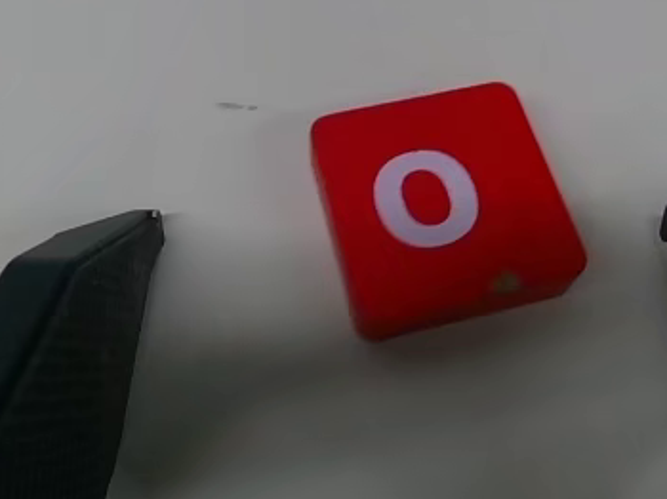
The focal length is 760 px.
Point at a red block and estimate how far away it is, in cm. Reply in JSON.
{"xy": [448, 216], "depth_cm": 10.3}
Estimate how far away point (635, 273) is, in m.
0.110
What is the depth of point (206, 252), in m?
0.109
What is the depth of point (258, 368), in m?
0.102
